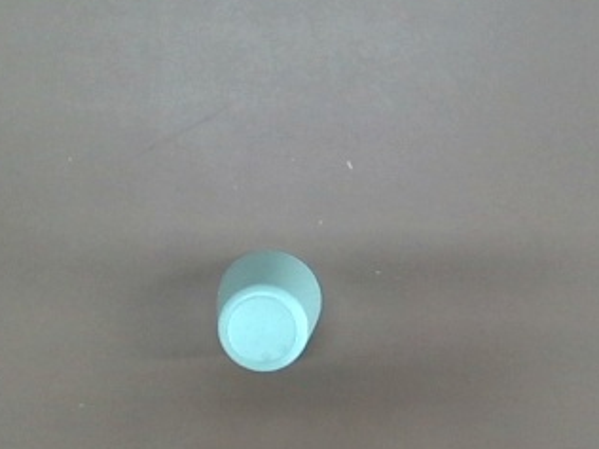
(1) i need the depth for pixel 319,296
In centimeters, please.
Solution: 52.7 centimeters.
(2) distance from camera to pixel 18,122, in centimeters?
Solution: 52.0 centimeters.
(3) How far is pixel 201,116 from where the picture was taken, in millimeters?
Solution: 518 millimeters.
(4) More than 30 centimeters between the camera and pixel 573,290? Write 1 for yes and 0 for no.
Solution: 1
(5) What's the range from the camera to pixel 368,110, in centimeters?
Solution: 51.7 centimeters.
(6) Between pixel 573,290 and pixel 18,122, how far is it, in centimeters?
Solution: 41.4 centimeters.
